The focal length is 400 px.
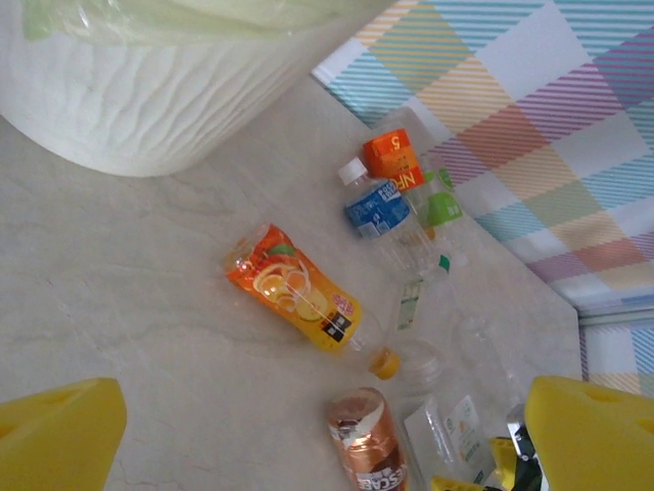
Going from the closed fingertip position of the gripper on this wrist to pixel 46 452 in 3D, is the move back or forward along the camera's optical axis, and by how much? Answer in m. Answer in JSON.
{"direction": "back", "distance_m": 0.025}

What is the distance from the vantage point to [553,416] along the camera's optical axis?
0.084 meters

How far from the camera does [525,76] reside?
1.528ft

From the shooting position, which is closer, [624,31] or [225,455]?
[225,455]

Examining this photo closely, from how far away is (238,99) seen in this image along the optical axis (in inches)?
9.91

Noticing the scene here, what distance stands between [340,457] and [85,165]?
34.6 cm

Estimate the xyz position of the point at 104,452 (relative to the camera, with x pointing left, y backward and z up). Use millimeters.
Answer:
(46, -85, -44)

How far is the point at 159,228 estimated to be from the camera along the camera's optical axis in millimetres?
347

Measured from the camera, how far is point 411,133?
22.65 inches

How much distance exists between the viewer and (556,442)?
8.3cm

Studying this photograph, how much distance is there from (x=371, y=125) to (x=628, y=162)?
0.349 m

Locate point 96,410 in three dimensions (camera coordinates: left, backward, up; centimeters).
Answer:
(4.6, -8.2, -3.4)

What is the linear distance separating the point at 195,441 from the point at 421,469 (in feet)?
0.912

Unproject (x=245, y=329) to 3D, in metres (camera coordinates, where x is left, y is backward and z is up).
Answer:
(0.070, -0.372, -0.077)

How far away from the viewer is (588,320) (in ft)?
2.864

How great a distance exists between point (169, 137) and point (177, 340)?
0.162 meters

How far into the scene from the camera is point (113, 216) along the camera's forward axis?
32.6 centimetres

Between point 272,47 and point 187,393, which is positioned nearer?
point 272,47

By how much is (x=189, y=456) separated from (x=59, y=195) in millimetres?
226

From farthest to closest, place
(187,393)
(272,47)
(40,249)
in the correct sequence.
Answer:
(187,393)
(40,249)
(272,47)

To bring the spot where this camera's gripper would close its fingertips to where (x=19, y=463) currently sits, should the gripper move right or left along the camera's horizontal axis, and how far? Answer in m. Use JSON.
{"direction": "left", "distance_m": 0.048}

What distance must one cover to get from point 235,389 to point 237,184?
197 millimetres

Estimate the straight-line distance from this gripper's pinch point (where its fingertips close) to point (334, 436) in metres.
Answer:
0.315

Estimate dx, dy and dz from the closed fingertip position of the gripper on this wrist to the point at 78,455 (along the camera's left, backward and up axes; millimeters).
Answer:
(48, 16, -5)

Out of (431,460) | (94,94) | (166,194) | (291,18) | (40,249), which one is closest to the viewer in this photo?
(291,18)

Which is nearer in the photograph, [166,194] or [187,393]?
[187,393]

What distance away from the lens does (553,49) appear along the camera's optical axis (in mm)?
434
